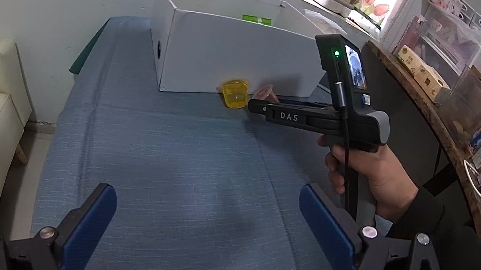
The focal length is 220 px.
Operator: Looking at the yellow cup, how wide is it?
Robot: 1.5 inches
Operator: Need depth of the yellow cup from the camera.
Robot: 11.9 inches
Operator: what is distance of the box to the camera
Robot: 11.1 inches
